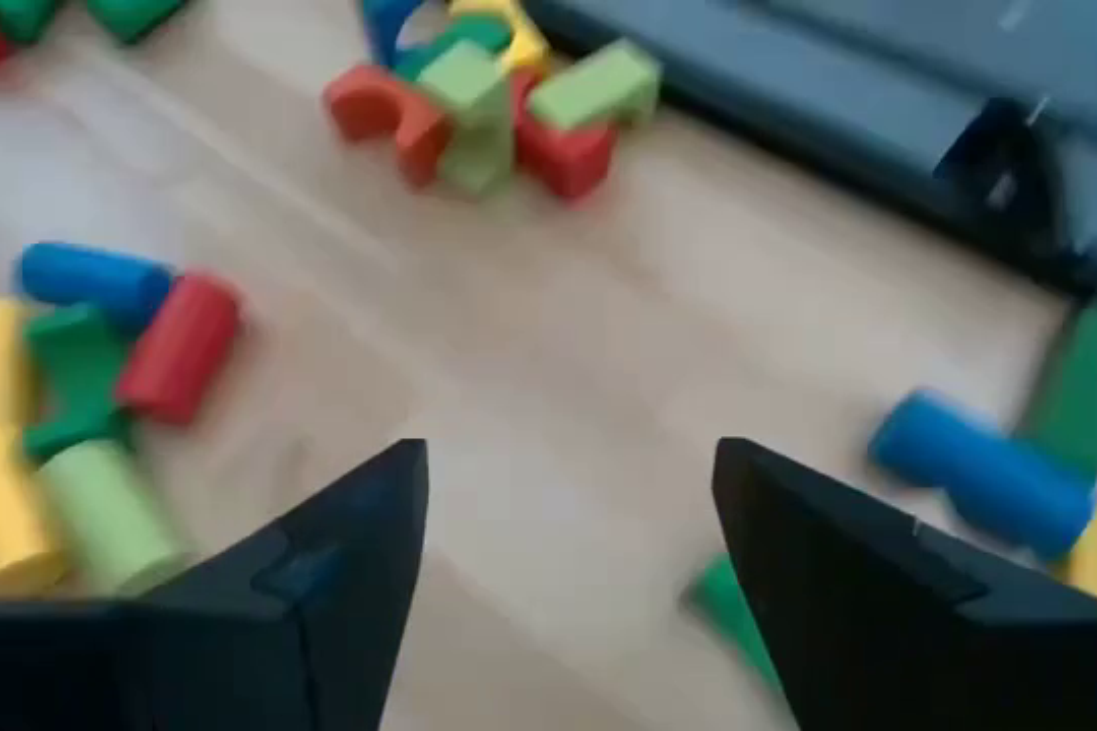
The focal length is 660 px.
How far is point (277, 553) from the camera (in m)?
0.068
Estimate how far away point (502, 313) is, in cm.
29.4
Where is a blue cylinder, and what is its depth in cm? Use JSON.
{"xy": [1018, 496], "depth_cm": 21.8}
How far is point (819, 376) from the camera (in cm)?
26.8
